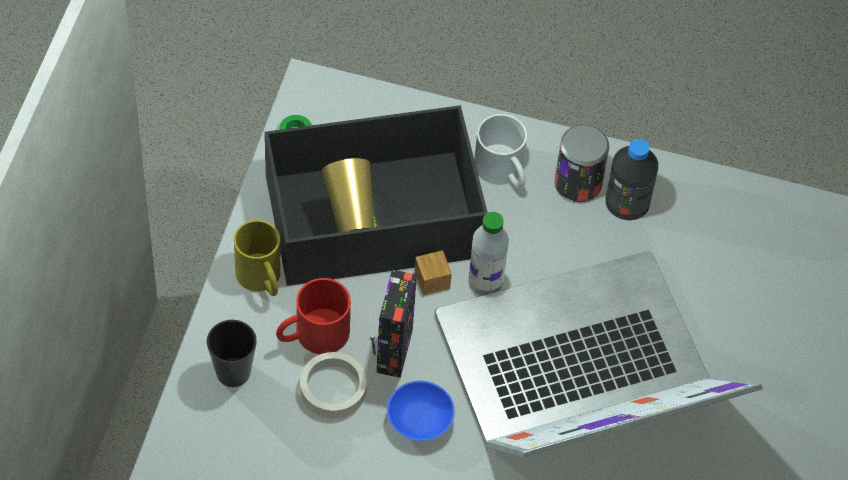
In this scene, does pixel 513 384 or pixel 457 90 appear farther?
pixel 457 90

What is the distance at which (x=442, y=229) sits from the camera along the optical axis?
3387mm

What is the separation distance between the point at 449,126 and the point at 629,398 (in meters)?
0.509

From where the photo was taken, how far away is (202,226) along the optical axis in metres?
4.564

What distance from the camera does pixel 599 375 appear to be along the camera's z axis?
132.35 inches

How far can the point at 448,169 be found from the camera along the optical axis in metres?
3.558

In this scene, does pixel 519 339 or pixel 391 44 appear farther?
pixel 391 44

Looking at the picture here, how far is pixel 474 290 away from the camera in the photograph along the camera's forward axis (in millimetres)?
3440

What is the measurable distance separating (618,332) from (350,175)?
0.459 metres

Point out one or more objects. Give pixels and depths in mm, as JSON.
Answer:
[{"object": "bottle", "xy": [632, 181], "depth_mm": 3439}, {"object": "box", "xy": [396, 323], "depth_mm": 3231}]

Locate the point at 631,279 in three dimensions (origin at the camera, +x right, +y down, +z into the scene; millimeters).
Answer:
(312, 59, 3454)

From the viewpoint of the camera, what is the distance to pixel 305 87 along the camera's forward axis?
3634 millimetres

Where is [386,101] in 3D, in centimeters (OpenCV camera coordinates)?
(-5.9, -21.8, 362.6)

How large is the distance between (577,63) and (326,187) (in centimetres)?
140.4

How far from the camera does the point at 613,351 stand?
3.384 metres

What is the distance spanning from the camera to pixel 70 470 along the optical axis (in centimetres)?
410.9

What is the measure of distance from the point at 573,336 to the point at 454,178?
1.089 feet
